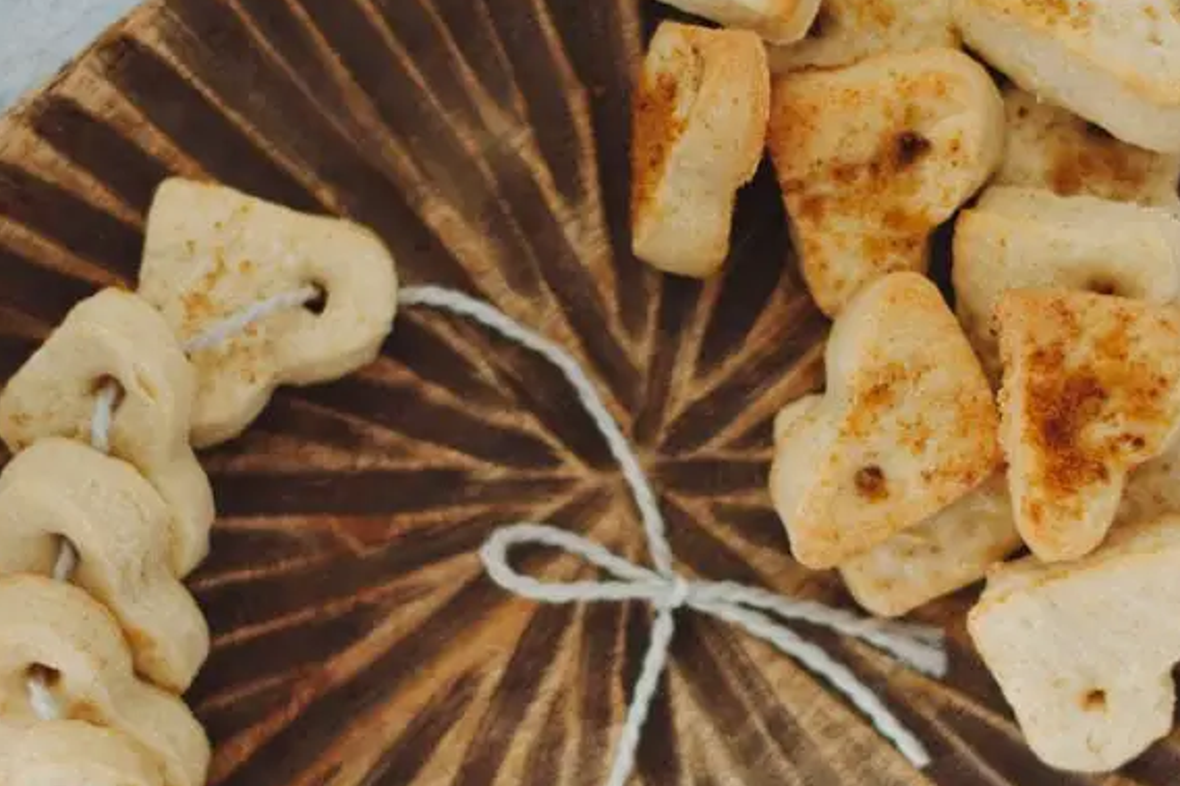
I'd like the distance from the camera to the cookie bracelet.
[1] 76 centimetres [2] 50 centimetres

[2] 50 centimetres

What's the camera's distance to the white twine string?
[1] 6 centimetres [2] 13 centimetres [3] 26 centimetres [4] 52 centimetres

[4] 52 centimetres

